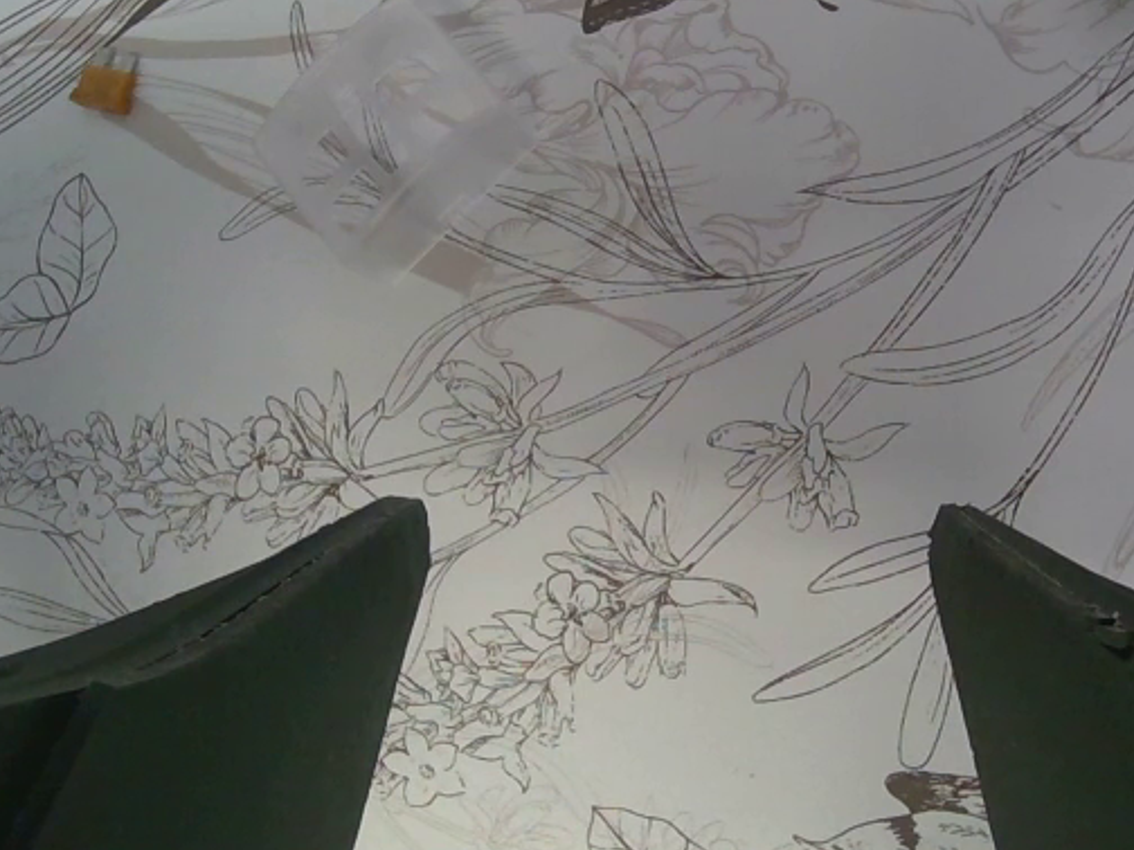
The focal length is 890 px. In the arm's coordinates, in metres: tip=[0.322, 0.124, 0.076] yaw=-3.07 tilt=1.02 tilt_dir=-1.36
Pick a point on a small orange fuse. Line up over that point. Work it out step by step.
Small orange fuse: at (106, 84)
Where the gripper would land: (731, 524)
Gap right in the image ≈ -0.192 m
Gap up in the image ≈ 0.133 m
Image right, in the arm's axes = (cos(yaw), sin(yaw)) = (cos(-3.07), sin(-3.07)) = (-0.997, -0.072)
Image up, in the arm's axes = (-sin(yaw), cos(yaw)) = (0.072, -0.997)
Move = gap right * image right + gap up * image up = -0.192 * (-0.997, -0.072) + 0.133 * (0.072, -0.997) = (0.201, -0.119) m
New position = tip + move = (0.322, 0.124) + (0.201, -0.119) = (0.523, 0.005) m
Length of the move = sqrt(0.201^2 + (-0.119)^2) = 0.234 m
Lined up to begin with (within 0.02 m)? 0.234 >= 0.02, so no
